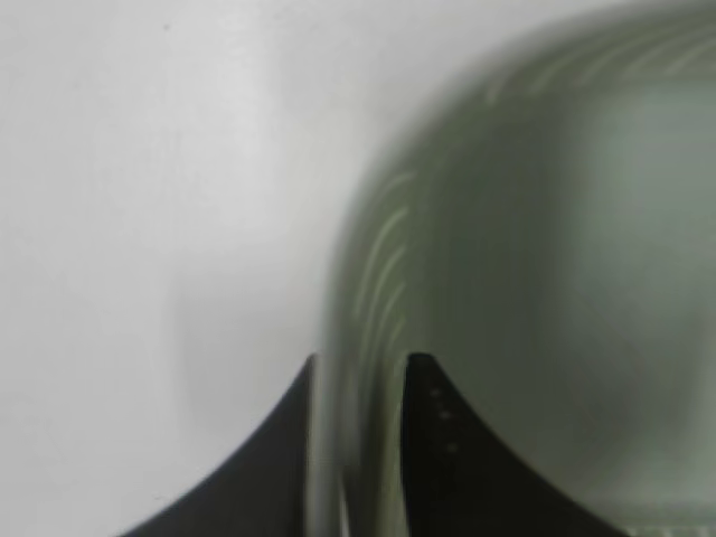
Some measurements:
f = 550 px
Q1. For the log: distance between the surface at [715, 254] and the surface at [1, 163] (cm)?
A1. roughly 19.1cm

Q2. Depth to the surface at [698, 305], please. Measure in cm.
A2. roughly 15.3cm

Q3. How far does the surface at [171, 348] lie from the point of view of this shot (cm)?
A3. roughly 16.5cm

Q4. Which of these is closer to the viewer: the surface at [140, 355] or the surface at [149, 103]?
A4. the surface at [149, 103]

Q5. i need the depth for the surface at [1, 163]
Measure in cm.
A5. roughly 14.6cm

Q6. Depth estimate for the surface at [715, 254], please. Measure in cm.
A6. roughly 14.9cm

